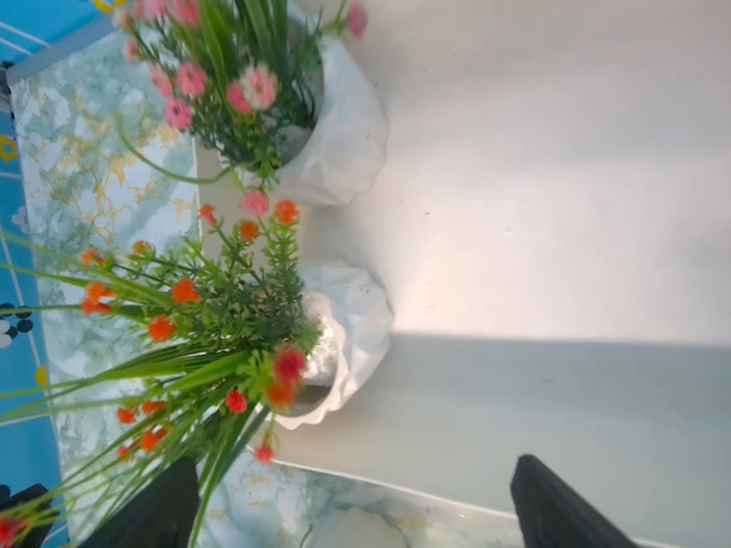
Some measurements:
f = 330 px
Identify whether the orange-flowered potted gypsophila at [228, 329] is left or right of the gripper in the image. left
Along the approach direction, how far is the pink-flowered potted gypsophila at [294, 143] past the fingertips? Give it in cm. 12.9
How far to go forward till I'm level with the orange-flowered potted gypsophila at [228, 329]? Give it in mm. 57
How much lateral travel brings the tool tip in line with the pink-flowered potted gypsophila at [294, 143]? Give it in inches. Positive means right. -1.1
